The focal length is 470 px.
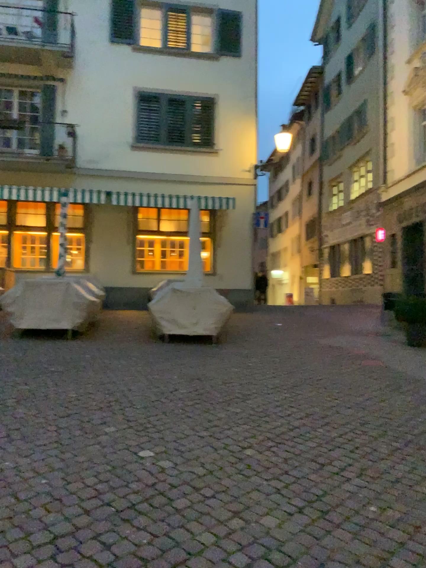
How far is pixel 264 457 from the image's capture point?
3.35 metres

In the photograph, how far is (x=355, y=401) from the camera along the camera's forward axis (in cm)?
472

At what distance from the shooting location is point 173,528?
242 centimetres

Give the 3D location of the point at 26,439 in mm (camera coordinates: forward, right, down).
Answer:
(3432, -1350, 1175)

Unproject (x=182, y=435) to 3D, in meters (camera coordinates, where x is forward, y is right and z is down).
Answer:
(3.68, -0.24, 1.23)

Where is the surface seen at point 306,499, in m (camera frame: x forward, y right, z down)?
(2.78, 0.55, 1.30)

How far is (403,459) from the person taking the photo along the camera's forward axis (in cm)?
339

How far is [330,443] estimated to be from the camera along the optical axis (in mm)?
3631

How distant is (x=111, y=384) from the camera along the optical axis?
4867mm

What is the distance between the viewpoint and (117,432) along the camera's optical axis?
12.0ft

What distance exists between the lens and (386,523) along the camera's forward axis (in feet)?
8.40

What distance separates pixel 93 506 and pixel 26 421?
1.43 meters

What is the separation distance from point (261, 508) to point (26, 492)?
1.34 m

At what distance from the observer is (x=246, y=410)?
4348mm
